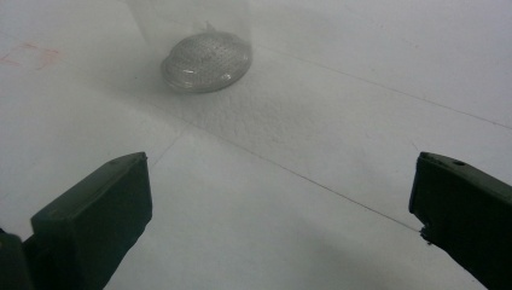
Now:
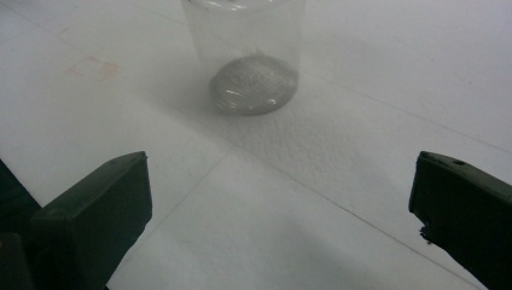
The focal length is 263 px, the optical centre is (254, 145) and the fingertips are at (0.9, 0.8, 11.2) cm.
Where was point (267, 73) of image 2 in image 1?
[220, 49]
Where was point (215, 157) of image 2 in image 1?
[170, 138]
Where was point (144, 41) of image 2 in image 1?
[86, 24]
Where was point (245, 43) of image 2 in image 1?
[195, 20]
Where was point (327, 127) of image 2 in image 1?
[283, 98]
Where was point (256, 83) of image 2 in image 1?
[209, 60]
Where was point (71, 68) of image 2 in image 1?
[4, 57]
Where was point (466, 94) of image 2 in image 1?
[414, 58]
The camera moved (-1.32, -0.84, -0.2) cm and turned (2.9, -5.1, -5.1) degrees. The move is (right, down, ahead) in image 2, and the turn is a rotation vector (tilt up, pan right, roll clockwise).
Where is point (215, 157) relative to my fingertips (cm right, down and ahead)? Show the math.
In image 1: (170, 138)
Lens distortion: small
Without the rotation = (170, 138) rotated by (-2.9, 5.1, 5.1) degrees = (196, 145)
Disparity in x = 196 - 215 = -19 px
Pixels from centre = 196 - 254 = -58 px
Depth = (focal length · move right - pixels from centre · move ahead) / disparity = (263 · (-1.32) - (-58) · (-0.2)) / (-19) = (-347.16 - 11.6) / (-19) = -358.76 / (-19) = 18.9 cm
Right of the camera = (x - centre x) · depth / focal length = (215 - 254) · 18.9 / 263 = -2.8 cm
Down from the camera = (y - centre y) · depth / focal length = (157 - 145) · 18.9 / 263 = 0.9 cm
From the fingertips = (right, down, depth) - fingertips = (-2.8, 0.9, 18.9) - (0.9, 0.8, 11.2) = (-3.7, 0.1, 7.7) cm
Between the fingers? no
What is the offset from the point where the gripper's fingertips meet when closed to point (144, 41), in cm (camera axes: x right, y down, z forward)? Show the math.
In image 1: (86, 24)
Lens distortion: small
Without the rotation = (86, 24) rotated by (-2.9, 5.1, 5.1) degrees = (130, 33)
Disparity in x = 130 - 144 = -14 px
Pixels from centre = 130 - 254 = -124 px
Depth = (focal length · move right - pixels from centre · move ahead) / disparity = (263 · (-1.32) - (-124) · (-0.2)) / (-14) = (-347.16 - 24.8) / (-14) = -371.96 / (-14) = 26.6 cm
Right of the camera ≈ -11.3 cm
Down from the camera ≈ -10.6 cm
From the fingertips = (right, down, depth) - fingertips = (-11.3, -10.6, 26.6) - (0.9, 0.8, 11.2) = (-12.2, -11.4, 15.4) cm
Between the fingers? no
